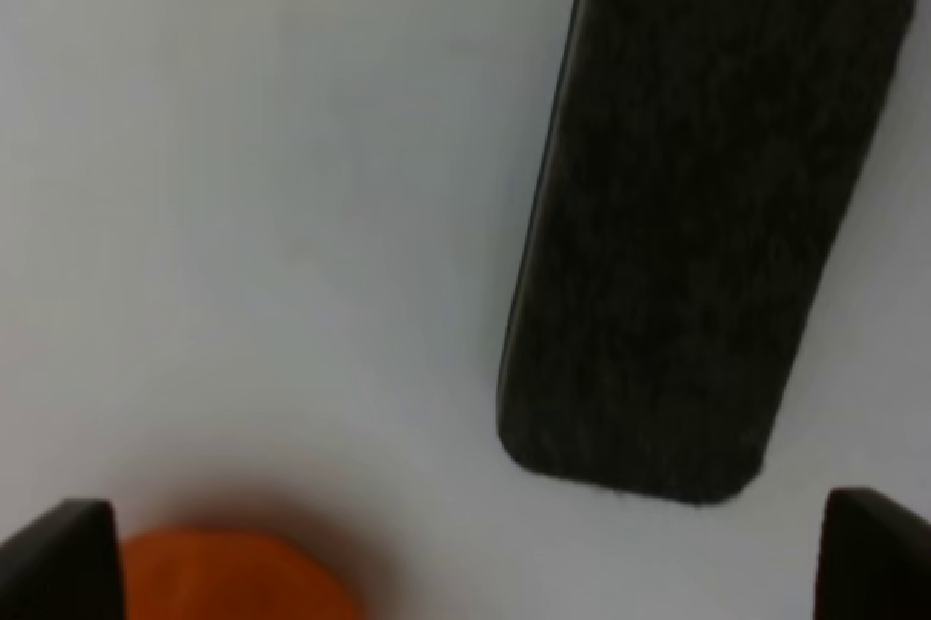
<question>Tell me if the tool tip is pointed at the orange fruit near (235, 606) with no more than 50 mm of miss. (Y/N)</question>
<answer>N.</answer>
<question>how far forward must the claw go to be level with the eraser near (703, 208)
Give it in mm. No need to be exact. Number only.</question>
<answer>60</answer>
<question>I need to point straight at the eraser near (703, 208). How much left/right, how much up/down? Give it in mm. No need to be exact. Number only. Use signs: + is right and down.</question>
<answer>(46, -25)</answer>
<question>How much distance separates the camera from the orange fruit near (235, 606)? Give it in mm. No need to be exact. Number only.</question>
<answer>179</answer>
